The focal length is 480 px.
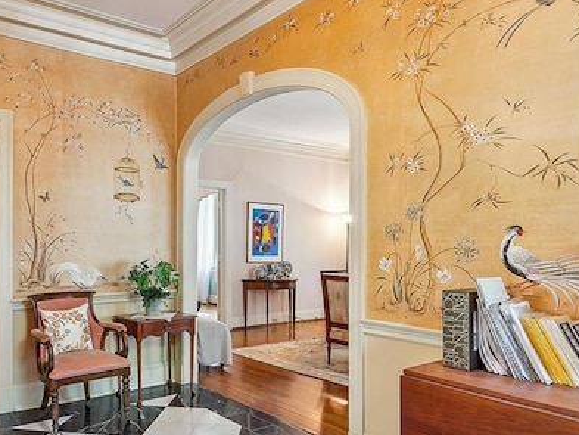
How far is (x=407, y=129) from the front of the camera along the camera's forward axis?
2.69 meters

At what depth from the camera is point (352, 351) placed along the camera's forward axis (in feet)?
9.34

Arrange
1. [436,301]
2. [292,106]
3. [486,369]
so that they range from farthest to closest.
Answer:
[292,106]
[436,301]
[486,369]

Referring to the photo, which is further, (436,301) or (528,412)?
(436,301)

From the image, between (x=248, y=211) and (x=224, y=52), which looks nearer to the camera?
(x=224, y=52)

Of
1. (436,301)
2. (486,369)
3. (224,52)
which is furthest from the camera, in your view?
(224,52)

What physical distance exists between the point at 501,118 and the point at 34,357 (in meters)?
3.53

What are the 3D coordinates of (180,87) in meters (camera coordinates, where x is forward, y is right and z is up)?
(4.48, -1.04, 1.21)

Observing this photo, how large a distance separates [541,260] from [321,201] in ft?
20.9

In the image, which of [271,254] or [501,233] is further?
[271,254]

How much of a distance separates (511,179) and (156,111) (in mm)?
3151

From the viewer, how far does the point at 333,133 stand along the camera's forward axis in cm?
758

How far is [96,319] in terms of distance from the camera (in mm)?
3659

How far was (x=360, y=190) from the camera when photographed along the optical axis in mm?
2881

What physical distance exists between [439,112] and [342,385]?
2.68 meters

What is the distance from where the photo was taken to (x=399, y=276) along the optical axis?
2.68 m

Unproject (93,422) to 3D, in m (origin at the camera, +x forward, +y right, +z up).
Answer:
(3.18, -1.41, -1.48)

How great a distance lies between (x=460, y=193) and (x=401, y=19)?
1.01 meters

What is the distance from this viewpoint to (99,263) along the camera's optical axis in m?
3.93

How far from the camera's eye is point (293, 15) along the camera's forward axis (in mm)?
3378

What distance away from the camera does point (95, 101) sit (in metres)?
3.98

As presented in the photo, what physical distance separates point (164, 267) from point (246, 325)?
3.43 metres

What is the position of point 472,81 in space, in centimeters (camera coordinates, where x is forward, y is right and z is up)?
(246, 84, 63)
